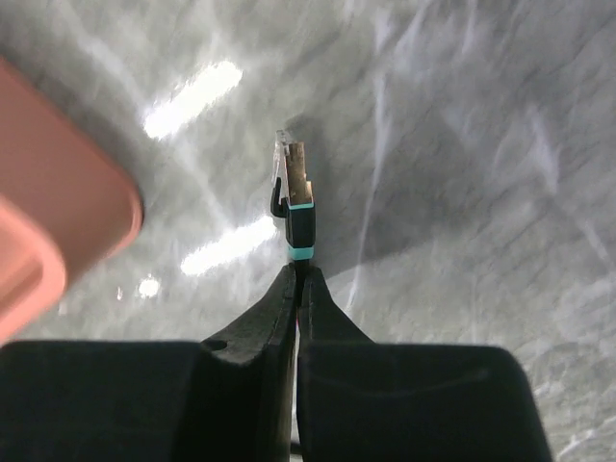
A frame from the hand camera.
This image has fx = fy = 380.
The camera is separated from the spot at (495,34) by 0.102 meters.
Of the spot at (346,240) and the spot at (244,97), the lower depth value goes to the spot at (244,97).
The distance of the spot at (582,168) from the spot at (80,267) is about 0.162 meters.
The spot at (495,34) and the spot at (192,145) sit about 0.097 meters from each other.
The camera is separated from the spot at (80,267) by 0.117 meters.
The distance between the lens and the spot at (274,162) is 0.126 meters.
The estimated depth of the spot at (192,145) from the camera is 0.127 meters.
